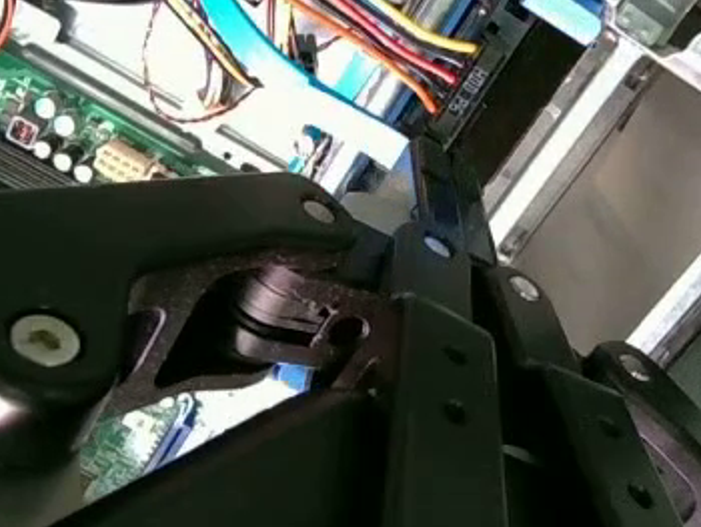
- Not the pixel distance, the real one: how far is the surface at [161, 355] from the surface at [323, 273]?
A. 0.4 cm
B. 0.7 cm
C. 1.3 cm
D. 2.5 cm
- D
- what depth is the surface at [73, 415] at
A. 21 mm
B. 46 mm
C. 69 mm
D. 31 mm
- C
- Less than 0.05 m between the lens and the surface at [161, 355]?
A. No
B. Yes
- A
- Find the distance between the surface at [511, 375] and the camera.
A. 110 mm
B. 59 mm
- A
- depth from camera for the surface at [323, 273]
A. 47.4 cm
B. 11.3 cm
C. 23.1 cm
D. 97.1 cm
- B
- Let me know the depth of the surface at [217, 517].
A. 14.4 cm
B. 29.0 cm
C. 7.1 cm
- C
